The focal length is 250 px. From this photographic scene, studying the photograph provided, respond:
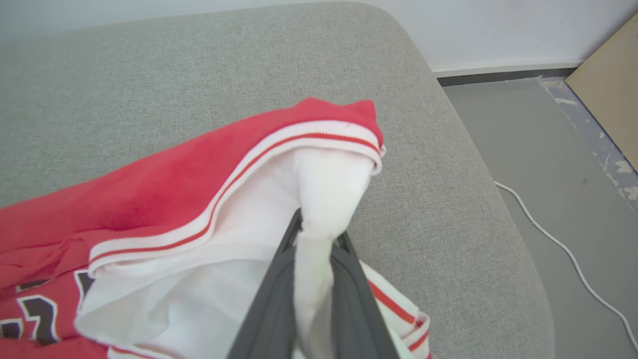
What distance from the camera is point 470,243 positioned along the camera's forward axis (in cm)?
20.3

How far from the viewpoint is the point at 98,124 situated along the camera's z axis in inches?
9.09

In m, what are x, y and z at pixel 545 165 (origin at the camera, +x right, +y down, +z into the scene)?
(0.608, -0.085, 0.631)

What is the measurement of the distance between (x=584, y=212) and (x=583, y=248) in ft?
0.323

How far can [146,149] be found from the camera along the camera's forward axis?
21.9 centimetres

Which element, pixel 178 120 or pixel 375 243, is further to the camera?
pixel 178 120

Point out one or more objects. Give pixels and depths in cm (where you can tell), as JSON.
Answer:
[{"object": "white cable", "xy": [549, 234]}, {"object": "tan board", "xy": [613, 74]}, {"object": "garment", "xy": [164, 194]}, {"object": "grey floor", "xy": [523, 140], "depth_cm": 66.8}]

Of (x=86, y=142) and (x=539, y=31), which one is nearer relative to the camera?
(x=86, y=142)

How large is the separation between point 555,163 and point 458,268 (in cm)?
70.4

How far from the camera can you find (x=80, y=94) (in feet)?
0.826

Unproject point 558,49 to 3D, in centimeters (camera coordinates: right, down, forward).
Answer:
(65.4, -40.3, 62.3)

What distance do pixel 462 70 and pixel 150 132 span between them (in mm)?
735

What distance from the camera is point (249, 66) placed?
280 mm

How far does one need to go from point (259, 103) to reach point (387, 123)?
13.5cm

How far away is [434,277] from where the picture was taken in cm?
19.0

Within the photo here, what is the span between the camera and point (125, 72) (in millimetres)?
271

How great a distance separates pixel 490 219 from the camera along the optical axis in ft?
0.704

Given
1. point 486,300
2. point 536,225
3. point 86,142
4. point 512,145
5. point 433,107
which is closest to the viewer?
point 486,300
